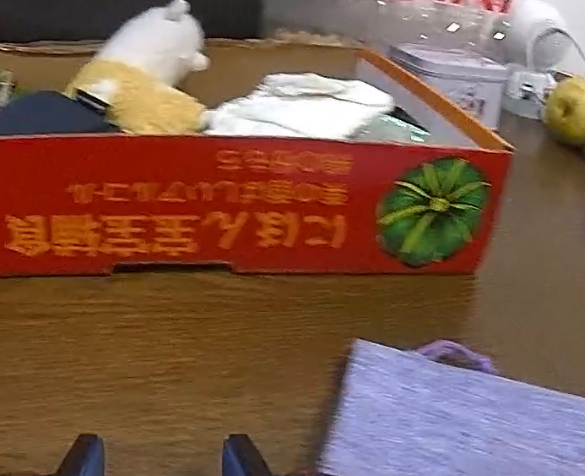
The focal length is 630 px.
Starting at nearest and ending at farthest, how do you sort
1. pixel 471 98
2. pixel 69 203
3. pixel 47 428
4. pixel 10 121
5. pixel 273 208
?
pixel 47 428 < pixel 69 203 < pixel 273 208 < pixel 10 121 < pixel 471 98

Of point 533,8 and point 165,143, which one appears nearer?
point 165,143

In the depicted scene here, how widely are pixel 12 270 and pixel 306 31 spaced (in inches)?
14.09

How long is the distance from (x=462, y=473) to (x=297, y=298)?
0.390ft

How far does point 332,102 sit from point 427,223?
0.292ft

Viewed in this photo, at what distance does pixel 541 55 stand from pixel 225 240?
522 mm

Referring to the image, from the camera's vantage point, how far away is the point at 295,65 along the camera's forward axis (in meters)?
0.48

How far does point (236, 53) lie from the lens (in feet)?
1.52

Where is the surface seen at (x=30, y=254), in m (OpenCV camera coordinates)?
(-0.117, 0.006, 0.265)

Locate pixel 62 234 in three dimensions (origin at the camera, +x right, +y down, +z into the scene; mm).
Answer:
(-100, -2, 264)

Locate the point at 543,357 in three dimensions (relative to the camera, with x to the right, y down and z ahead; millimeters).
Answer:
(119, 52, 274)

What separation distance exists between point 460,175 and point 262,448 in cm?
16.2

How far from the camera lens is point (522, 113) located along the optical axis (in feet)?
2.20

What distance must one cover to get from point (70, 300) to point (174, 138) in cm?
8.5

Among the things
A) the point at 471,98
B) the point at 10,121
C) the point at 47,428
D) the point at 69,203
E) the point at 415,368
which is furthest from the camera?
the point at 471,98

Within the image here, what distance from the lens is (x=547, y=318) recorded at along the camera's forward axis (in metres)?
0.30

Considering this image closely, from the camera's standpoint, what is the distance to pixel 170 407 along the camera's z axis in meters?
0.22

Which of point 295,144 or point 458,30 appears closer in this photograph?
point 295,144

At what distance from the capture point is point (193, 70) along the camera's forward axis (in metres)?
0.42

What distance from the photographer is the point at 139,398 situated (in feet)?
0.71

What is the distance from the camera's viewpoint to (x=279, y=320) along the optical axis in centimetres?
27.1

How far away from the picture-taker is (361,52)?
1.586 feet

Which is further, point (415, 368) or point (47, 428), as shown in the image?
point (415, 368)
